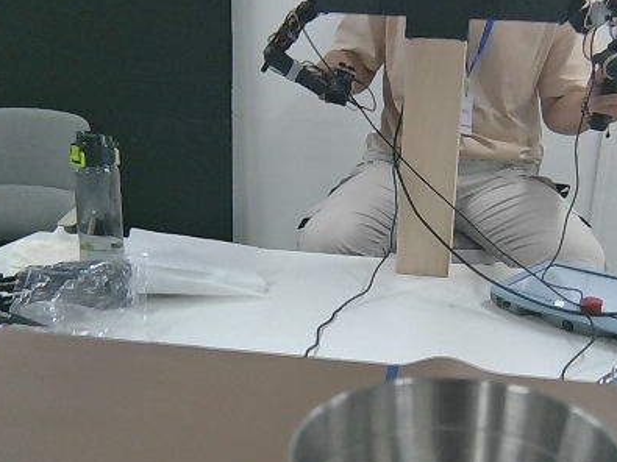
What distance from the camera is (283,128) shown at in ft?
8.44

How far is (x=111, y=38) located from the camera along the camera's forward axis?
8.147ft

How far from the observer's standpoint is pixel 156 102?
251.5cm

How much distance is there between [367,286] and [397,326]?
0.468 feet

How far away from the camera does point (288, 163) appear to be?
2602mm

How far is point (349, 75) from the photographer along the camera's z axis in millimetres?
1440

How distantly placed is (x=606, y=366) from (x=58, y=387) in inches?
25.77

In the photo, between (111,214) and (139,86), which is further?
(139,86)

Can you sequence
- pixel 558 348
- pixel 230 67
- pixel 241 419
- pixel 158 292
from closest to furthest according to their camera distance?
pixel 241 419
pixel 558 348
pixel 158 292
pixel 230 67

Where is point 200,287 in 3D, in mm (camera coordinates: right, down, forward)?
(-164, 88, 1130)

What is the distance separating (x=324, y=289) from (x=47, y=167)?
1.60m

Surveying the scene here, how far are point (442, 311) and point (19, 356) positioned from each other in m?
0.62

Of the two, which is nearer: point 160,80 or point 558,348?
point 558,348

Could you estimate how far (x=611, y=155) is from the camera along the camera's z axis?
2.41 meters

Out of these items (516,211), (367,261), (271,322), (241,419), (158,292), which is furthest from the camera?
(516,211)

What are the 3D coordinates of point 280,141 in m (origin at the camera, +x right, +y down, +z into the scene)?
(-0.095, -0.311, 2.586)

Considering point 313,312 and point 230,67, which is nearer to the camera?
point 313,312

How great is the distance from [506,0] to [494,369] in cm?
58.7

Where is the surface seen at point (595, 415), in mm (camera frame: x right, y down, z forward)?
(233, 150, 562)

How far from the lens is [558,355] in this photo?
93.2 cm

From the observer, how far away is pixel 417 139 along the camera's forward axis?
3.989ft

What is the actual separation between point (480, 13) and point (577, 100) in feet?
1.71

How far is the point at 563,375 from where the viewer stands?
2.851 feet
